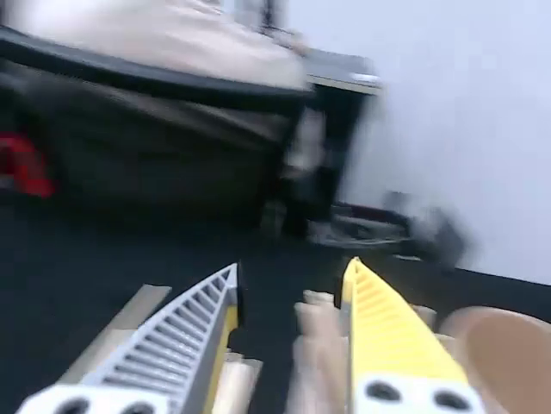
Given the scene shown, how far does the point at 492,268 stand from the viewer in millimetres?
1233

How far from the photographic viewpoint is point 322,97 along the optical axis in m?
1.83

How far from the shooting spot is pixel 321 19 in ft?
6.40

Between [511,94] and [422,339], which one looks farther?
[511,94]

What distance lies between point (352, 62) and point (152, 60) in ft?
5.40

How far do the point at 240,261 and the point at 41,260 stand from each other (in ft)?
0.73

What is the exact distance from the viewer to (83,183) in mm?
645

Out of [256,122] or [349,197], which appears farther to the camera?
[349,197]

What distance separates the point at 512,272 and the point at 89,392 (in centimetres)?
132.7

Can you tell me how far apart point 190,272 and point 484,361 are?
0.32 metres

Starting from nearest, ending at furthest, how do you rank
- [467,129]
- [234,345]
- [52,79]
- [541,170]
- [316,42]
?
[234,345], [52,79], [541,170], [467,129], [316,42]

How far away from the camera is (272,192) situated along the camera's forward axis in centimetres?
71.5

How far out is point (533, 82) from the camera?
3.872ft

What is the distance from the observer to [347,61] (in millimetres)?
1984

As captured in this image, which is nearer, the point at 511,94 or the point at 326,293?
the point at 326,293

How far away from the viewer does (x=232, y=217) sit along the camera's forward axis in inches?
28.34

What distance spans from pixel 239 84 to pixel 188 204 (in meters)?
0.24

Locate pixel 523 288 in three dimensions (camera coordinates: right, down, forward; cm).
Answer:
(37.7, 12.6, 57.3)

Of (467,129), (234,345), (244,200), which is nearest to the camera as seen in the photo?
(234,345)

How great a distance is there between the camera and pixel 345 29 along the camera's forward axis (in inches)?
76.08

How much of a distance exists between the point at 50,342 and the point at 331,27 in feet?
6.42

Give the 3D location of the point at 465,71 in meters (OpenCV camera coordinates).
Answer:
(0.794, -0.519, 1.556)

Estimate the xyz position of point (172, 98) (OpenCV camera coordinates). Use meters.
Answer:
(-0.122, -0.136, 0.516)
